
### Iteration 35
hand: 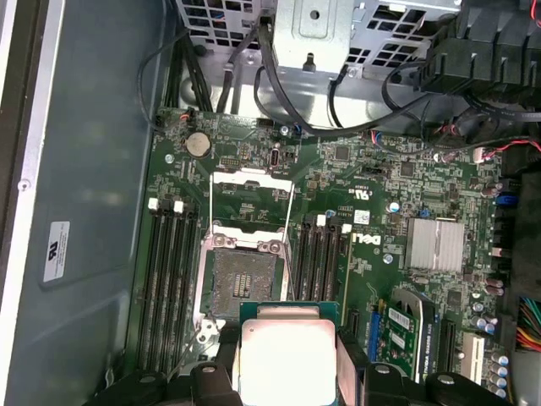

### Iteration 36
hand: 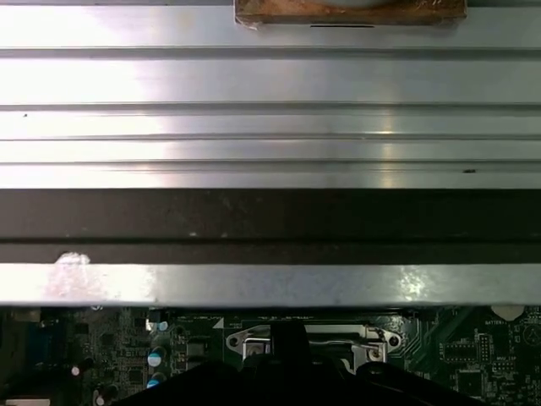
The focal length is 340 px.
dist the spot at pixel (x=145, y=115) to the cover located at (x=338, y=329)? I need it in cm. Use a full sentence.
Taking depth into account, the spot at pixel (x=145, y=115) and the cover located at (x=338, y=329) are 19.0 cm apart.
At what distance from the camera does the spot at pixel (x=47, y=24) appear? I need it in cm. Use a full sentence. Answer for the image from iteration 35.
From where the picture was taken, the spot at pixel (x=47, y=24) is about 13.6 cm away.
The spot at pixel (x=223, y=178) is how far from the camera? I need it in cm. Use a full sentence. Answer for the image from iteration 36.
The camera sees the spot at pixel (x=223, y=178) at a depth of 23.6 cm.
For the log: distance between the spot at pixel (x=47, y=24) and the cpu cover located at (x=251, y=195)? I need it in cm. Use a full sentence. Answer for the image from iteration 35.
The spot at pixel (x=47, y=24) and the cpu cover located at (x=251, y=195) sit about 18.0 cm from each other.
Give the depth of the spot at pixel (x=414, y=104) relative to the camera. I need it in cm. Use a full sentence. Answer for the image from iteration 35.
In camera coordinates, the spot at pixel (x=414, y=104) has a depth of 27.5 cm.
